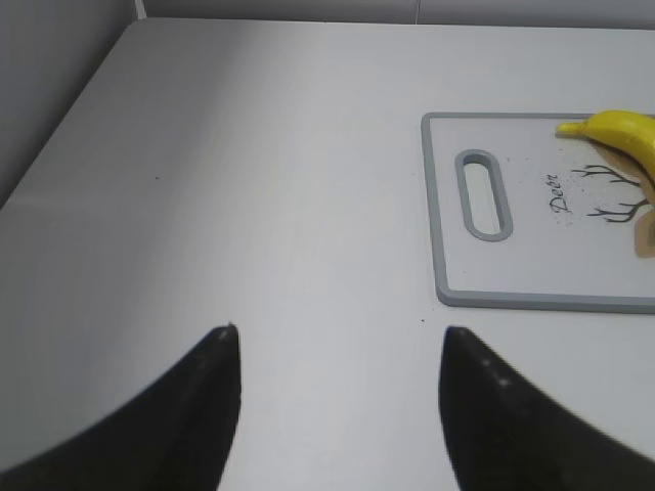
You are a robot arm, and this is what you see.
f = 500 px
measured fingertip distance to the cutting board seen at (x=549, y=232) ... 35.3 cm.
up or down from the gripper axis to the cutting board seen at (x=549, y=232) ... Down.
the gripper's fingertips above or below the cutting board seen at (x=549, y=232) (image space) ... Below.
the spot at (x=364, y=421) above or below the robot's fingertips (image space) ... Below.
